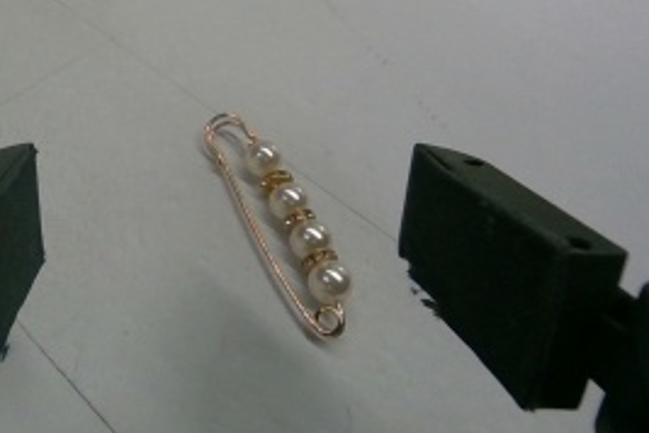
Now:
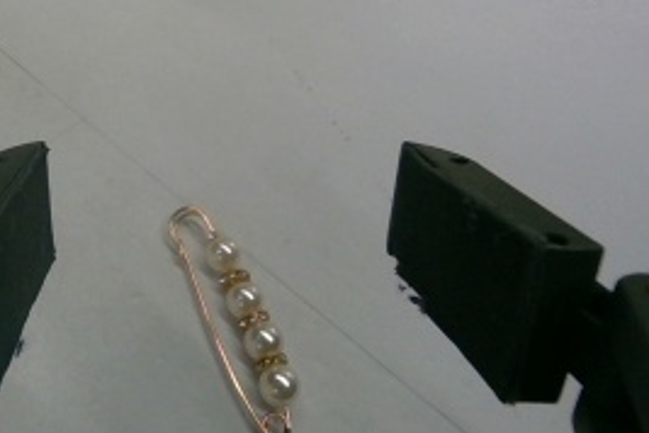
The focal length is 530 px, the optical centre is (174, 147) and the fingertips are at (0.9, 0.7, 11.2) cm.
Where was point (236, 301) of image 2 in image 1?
[279, 202]
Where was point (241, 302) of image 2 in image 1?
[285, 203]
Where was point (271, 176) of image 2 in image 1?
[308, 92]
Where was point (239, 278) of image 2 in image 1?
[282, 179]
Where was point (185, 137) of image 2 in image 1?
[218, 56]
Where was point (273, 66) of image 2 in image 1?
out of view
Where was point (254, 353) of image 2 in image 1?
[301, 252]
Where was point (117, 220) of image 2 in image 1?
[150, 129]
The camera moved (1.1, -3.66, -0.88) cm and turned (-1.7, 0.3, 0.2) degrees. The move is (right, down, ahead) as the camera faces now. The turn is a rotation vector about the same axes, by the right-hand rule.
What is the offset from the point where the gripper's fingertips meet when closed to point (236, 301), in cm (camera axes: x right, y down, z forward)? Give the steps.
Match in image 1: (279, 202)
Lens distortion: small
Corrected for the turn = (279, 202) rotated by (1.7, -0.3, -0.2) degrees = (276, 186)
Shift in y = 186 − 301 = -115 px
Pixels from centre = 186 − 147 = 39 px
Depth = (focal length × move down − pixels from centre × move ahead) / shift = (530 × (-3.66) − 39 × (-0.88)) / (-115) = (-1939.8 − (-34.32)) / (-115) = -1905.48 / (-115) = 16.6 cm
Right of the camera = (x − centre x) × depth / focal length = (236 − 174) × 16.6 / 530 = 1.9 cm
Down from the camera = (y − centre y) × depth / focal length = (301 − 147) × 16.6 / 530 = 4.8 cm
Offset = (right, down, depth) − fingertips = (1.9, 4.8, 16.6) − (0.9, 0.7, 11.2) = (1.0, 4.1, 5.4) cm
Is that point where the fingertips would close? no
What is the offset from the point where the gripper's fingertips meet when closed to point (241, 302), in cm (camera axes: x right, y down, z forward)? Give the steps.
Match in image 1: (285, 203)
Lens distortion: small
Corrected for the turn = (285, 203) rotated by (1.7, -0.3, -0.2) degrees = (282, 187)
Shift in y = 187 − 302 = -115 px
Pixels from centre = 187 − 147 = 40 px
Depth = (focal length × move down − pixels from centre × move ahead) / shift = (530 × (-3.66) − 40 × (-0.88)) / (-115) = (-1939.8 − (-35.2)) / (-115) = -1904.6 / (-115) = 16.6 cm
Right of the camera = (x − centre x) × depth / focal length = (241 − 174) × 16.6 / 530 = 2.1 cm
Down from the camera = (y − centre y) × depth / focal length = (302 − 147) × 16.6 / 530 = 4.9 cm
Offset = (right, down, depth) − fingertips = (2.1, 4.9, 16.6) − (0.9, 0.7, 11.2) = (1.2, 4.2, 5.4) cm
Is that point where the fingertips would close? no
